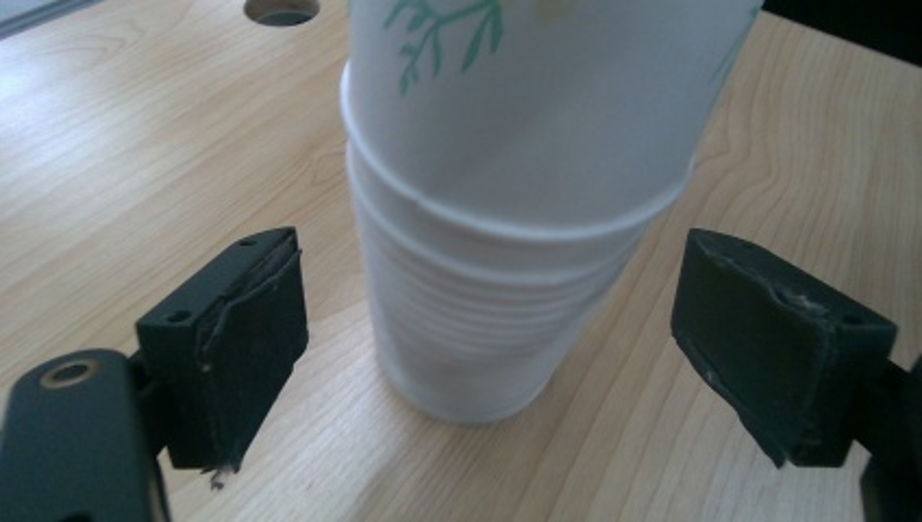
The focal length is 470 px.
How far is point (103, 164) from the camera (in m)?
0.23
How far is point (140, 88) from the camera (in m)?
0.26
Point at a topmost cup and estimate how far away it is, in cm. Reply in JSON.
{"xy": [527, 103], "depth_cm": 6.8}
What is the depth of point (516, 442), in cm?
16.9
